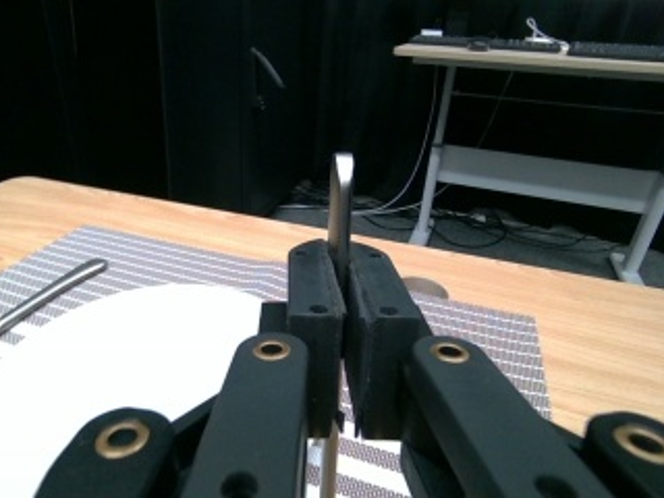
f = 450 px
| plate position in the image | (115, 374) |
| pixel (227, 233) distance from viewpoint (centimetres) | 47 |
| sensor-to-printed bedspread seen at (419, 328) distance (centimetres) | Not in the image |
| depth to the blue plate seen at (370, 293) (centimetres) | Not in view |
